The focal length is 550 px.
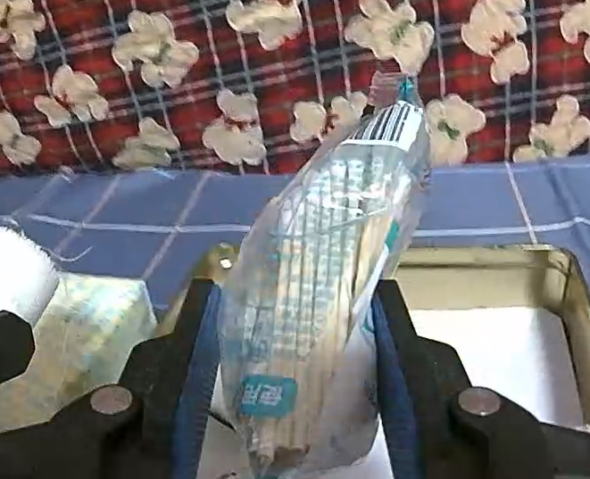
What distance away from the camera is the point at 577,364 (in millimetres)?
238

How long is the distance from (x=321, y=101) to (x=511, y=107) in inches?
6.61

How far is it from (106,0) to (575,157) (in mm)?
439

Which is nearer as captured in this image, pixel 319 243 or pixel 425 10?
pixel 319 243

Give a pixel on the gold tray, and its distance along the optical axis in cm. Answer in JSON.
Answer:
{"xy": [587, 326], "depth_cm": 22.3}

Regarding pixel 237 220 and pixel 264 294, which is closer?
pixel 264 294

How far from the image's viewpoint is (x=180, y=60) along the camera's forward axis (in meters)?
0.445

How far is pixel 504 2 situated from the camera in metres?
0.394

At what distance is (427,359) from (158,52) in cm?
41.5

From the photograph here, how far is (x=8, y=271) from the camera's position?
14.5cm

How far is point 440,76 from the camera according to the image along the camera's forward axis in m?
0.439

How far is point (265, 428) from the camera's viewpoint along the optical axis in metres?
0.107

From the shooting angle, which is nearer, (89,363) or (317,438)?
(317,438)

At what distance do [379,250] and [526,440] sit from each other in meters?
0.058

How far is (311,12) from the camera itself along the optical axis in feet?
1.354

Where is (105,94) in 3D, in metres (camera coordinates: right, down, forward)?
(-0.175, -0.130, 0.471)

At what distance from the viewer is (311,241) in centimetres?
12.3

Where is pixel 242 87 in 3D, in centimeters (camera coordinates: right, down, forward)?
(-4.6, -13.0, 45.8)
